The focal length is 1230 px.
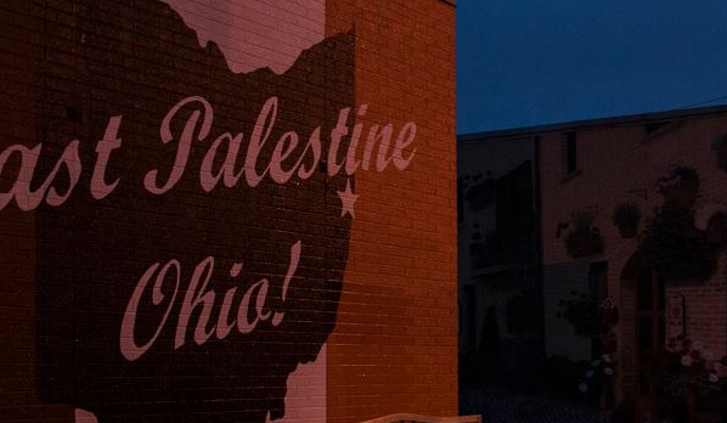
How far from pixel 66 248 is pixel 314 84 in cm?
276

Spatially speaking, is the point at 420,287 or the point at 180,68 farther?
the point at 420,287

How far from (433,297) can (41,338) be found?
4.16m

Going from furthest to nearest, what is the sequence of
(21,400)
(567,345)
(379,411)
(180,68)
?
1. (567,345)
2. (379,411)
3. (180,68)
4. (21,400)

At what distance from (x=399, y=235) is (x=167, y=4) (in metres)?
2.93

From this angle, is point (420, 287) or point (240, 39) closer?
point (240, 39)

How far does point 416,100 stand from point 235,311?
9.62 feet

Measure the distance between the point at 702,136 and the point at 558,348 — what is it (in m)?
4.27

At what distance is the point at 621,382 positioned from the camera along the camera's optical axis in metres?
20.1

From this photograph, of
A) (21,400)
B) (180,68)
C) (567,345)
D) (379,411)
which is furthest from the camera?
(567,345)

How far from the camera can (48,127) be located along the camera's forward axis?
711 cm

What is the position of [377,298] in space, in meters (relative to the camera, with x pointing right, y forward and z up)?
(0.11, 9.70, -0.69)

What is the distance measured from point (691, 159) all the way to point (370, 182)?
37.2ft

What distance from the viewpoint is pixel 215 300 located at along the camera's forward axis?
26.7 feet

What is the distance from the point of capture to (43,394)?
690 cm

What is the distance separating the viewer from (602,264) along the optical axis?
67.4 ft

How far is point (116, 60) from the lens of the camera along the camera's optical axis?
759 cm

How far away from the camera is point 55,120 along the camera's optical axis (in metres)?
7.16

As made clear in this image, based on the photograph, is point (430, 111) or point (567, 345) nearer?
point (430, 111)

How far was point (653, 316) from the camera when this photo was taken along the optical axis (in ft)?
65.7

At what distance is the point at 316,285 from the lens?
9.07 meters

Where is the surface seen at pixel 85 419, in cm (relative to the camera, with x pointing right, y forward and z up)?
(-162, 712, -122)

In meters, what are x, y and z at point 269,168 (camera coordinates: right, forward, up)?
(-0.67, 8.77, 0.30)
